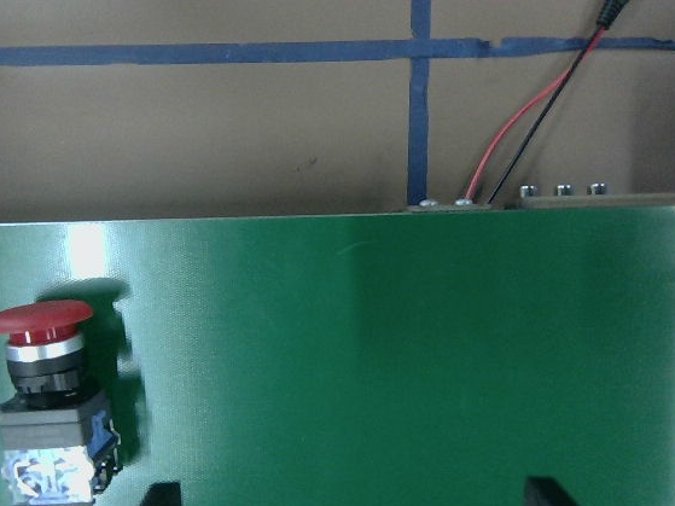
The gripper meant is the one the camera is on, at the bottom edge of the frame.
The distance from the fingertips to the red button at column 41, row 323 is 5.5 inches.
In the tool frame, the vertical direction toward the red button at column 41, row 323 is up.
